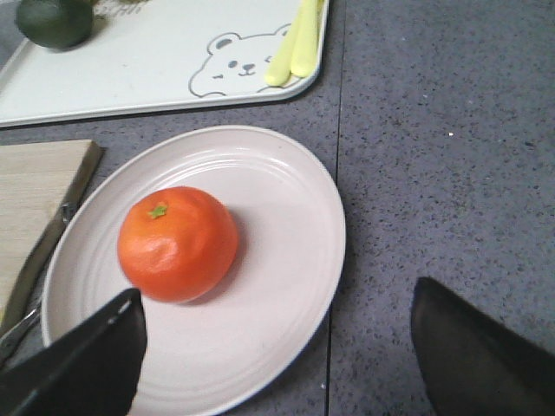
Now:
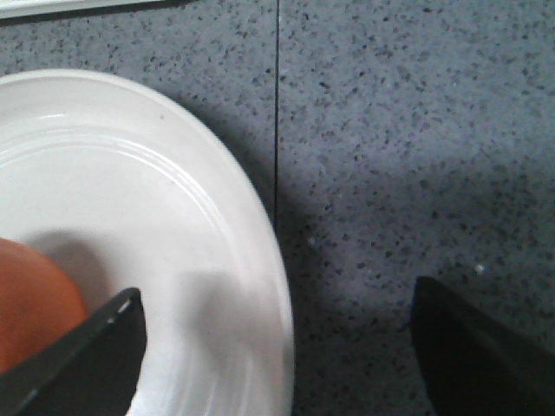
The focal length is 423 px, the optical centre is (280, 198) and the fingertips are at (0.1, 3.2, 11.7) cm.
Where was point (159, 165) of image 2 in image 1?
[274, 174]
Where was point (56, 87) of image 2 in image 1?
[222, 134]
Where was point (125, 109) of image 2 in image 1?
[259, 147]
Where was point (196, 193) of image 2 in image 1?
[295, 185]
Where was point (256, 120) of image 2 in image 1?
[326, 154]
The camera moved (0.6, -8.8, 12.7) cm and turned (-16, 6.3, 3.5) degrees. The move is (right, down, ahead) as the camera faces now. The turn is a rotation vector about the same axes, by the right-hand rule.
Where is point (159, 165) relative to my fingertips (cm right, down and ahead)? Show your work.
Match in image 1: (274, 174)
Lens distortion: small
Without the rotation = (274, 174) rotated by (16, -6.3, -3.5) degrees = (220, 51)
Disparity in y = 51 − 165 = -114 px
Pixels from centre = 51 − 198 = -147 px
Depth = (focal length × move down − pixels from centre × move ahead) / disparity = (423 × (-8.8) − (-147) × 12.7) / (-114) = (-3722.4 − (-1866.9)) / (-114) = -1855.5 / (-114) = 16.3 cm
Right of the camera = (x − centre x) × depth / focal length = (159 − 280) × 16.3 / 423 = -4.7 cm
Down from the camera = (y − centre y) × depth / focal length = (165 − 198) × 16.3 / 423 = -1.3 cm
Offset = (right, down, depth) − fingertips = (-4.7, -1.3, 16.3) − (0.1, 3.2, 11.7) = (-4.8, -4.5, 4.6) cm
Between the fingers? no
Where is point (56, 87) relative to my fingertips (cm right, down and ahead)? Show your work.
Match in image 1: (222, 134)
Lens distortion: small
Without the rotation = (222, 134) rotated by (16, -6.3, -3.5) degrees = (158, 7)
Disparity in x = 158 − 56 = 102 px
Pixels from centre = 158 − 280 = -122 px
Depth = (focal length × move right − pixels from centre × move ahead) / disparity = (423 × 0.6 − (-122) × 12.7) / 102 = (253.8 − (-1549.4)) / 102 = 1803.2 / 102 = 17.7 cm
Right of the camera = (x − centre x) × depth / focal length = (56 − 280) × 17.7 / 423 = -9.4 cm
Down from the camera = (y − centre y) × depth / focal length = (87 − 198) × 17.7 / 423 = -4.6 cm
Offset = (right, down, depth) − fingertips = (-9.4, -4.6, 17.7) − (0.1, 3.2, 11.7) = (-9.5, -7.8, 6.0) cm
Between the fingers? no
